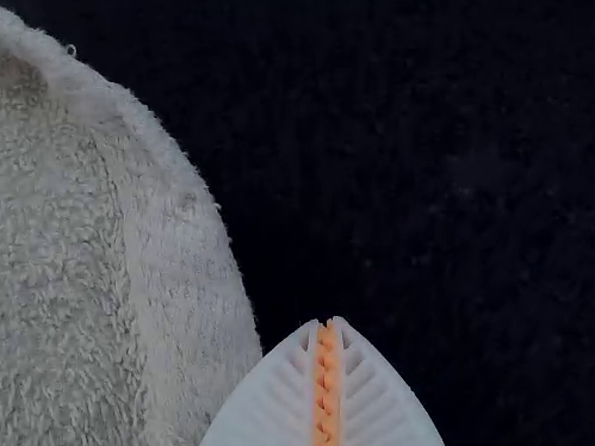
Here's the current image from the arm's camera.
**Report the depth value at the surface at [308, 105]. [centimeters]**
The surface at [308, 105] sits about 16.3 cm away.

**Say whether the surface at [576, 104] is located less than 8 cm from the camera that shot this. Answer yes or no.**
No

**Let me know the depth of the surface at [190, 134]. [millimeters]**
Estimated at 166 mm.

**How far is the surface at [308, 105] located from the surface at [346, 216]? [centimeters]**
About 3.1 cm apart.

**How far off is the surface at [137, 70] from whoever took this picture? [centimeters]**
Looks like 17.4 cm.

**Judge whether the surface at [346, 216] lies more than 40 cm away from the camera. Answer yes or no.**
No

